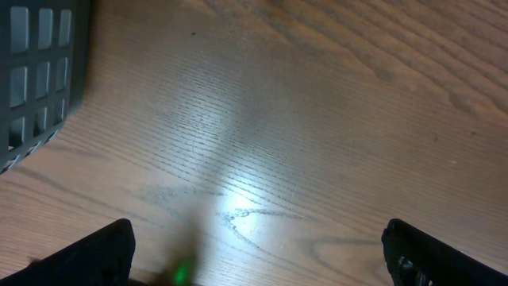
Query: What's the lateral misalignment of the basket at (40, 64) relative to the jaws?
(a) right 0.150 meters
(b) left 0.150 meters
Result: (b)
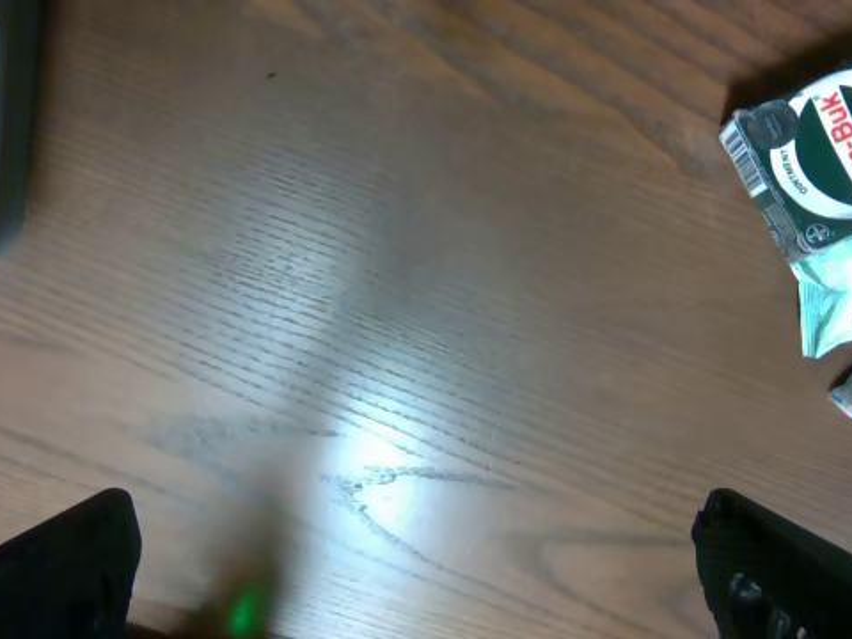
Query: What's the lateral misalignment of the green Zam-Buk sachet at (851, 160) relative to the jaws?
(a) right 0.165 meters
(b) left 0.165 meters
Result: (a)
